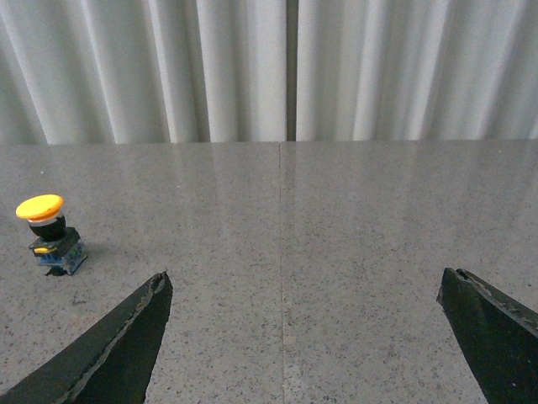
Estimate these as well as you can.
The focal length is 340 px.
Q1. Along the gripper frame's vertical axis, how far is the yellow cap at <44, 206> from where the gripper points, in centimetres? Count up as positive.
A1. -8.3

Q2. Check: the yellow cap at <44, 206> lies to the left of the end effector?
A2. Yes

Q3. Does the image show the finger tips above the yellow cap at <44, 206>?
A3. No

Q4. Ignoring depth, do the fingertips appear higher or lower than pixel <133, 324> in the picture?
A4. Higher

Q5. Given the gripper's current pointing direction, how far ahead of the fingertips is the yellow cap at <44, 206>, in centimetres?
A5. 18.7

